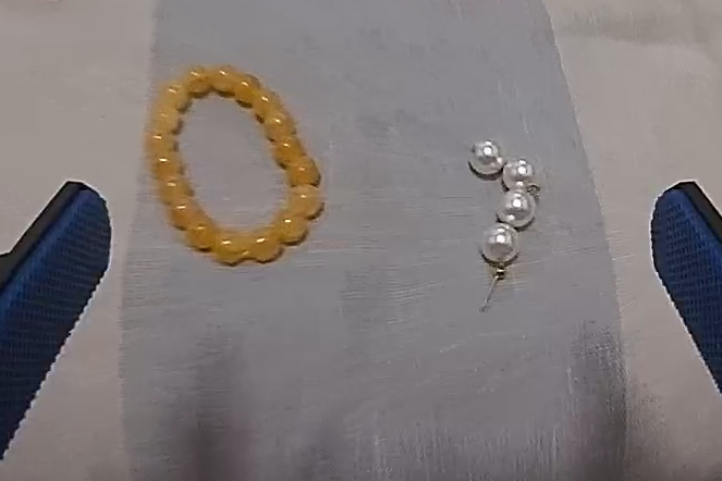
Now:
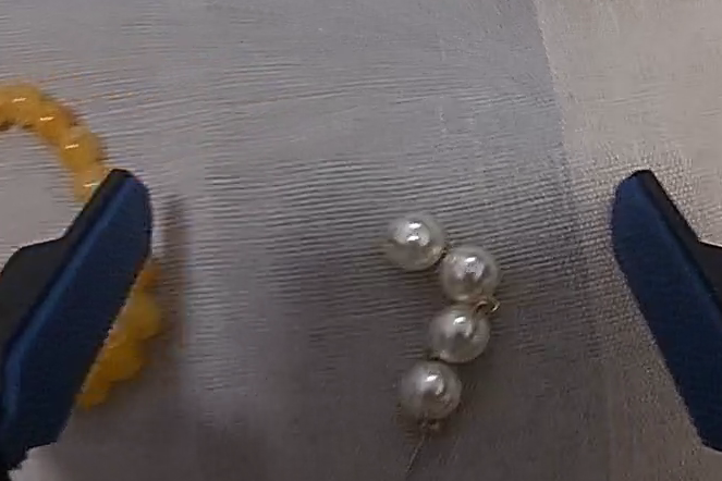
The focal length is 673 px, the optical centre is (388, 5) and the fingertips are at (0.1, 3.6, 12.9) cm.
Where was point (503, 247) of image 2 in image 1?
[542, 166]
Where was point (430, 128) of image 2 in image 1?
[493, 103]
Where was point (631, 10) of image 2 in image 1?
[614, 46]
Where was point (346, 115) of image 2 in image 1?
[440, 94]
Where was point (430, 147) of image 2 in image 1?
[494, 112]
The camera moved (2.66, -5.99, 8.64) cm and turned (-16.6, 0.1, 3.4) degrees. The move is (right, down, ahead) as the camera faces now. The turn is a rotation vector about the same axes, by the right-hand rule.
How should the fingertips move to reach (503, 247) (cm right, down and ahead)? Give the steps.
Match in image 1: (542, 166)
Lens distortion: large, but it has little effect on this depth
Corrected for the turn = (542, 166) rotated by (16.6, -0.1, -3.4) degrees = (540, -41)
Shift in y = -41 − 247 = -288 px
Pixels from centre = -41 − 5 = -46 px
Depth = (focal length × move down − pixels from centre × move ahead) ÷ shift = (673 × (-5.99) − (-46) × 8.64) ÷ (-288) = (-4031.27 − (-397.44)) ÷ (-288) = -3633.83 ÷ (-288) = 12.6 cm
Right of the camera ≈ 2.3 cm
Down from the camera ≈ 4.8 cm
From the fingertips = (right, down, depth) − fingertips = (2.3, 4.8, 12.6) − (0.1, 3.6, 12.9) = (2.2, 1.2, -0.3) cm
Would the fingertips close on that exact spot? maybe
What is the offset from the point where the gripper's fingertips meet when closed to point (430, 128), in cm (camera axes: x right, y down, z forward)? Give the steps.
Match in image 1: (493, 103)
Lens distortion: small
Corrected for the turn = (493, 103) rotated by (16.6, -0.1, -3.4) degrees = (492, -100)
Shift in y = -100 − 128 = -228 px
Pixels from centre = -100 − 5 = -105 px
Depth = (focal length × move down − pixels from centre × move ahead) ÷ shift = (673 × (-5.99) − (-105) × 8.64) ÷ (-228) = (-4031.27 − (-907.2)) ÷ (-228) = -3124.07 ÷ (-228) = 13.7 cm
Right of the camera = (x − centre x) × depth ÷ focal length = (430 − 388) × 13.7 ÷ 673 = 0.9 cm
Down from the camera = (y − centre y) × depth ÷ focal length = (128 − 5) × 13.7 ÷ 673 = 2.5 cm
From the fingertips = (right, down, depth) − fingertips = (0.9, 2.5, 13.7) − (0.1, 3.6, 12.9) = (0.8, -1.1, 0.8) cm
Would the fingertips close on that exact spot? maybe
